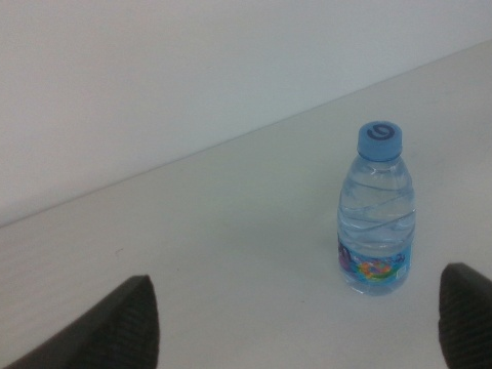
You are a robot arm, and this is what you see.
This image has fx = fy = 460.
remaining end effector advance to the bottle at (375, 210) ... 8 in
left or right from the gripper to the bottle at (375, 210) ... right
